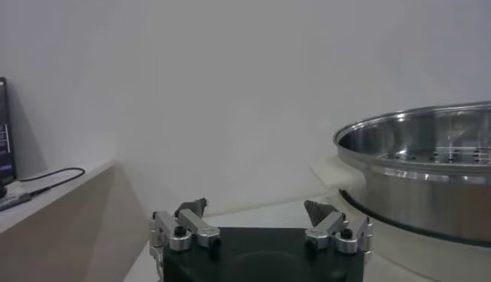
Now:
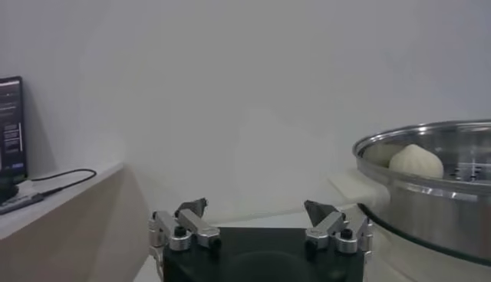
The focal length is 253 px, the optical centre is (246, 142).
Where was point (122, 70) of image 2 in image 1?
[107, 67]
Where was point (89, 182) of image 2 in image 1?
[78, 181]
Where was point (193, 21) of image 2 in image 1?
[177, 16]
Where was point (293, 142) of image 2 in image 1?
[281, 134]
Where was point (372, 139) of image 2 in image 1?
[353, 127]
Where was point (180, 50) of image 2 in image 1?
[165, 46]
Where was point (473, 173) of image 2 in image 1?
[451, 156]
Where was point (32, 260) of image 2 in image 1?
[26, 261]
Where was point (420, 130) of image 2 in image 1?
[398, 117]
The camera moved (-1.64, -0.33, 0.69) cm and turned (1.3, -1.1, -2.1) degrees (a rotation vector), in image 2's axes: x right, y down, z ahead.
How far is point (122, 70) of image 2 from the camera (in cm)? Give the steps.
Match in image 1: (107, 67)
Lens distortion: small
Without the rotation = (107, 67) rotated by (-1.3, 1.1, 2.1) degrees = (117, 69)
Shift in x = 117 - 122 = -5 px, too small to triangulate
Estimated depth ≈ 63.4 cm
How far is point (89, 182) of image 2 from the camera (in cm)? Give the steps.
Match in image 1: (78, 181)
Lens distortion: small
Without the rotation = (78, 181) rotated by (-1.3, 1.1, 2.1) degrees = (83, 180)
Shift in x = 83 - 89 = -6 px, too small to triangulate
Estimated depth ≈ 51.2 cm
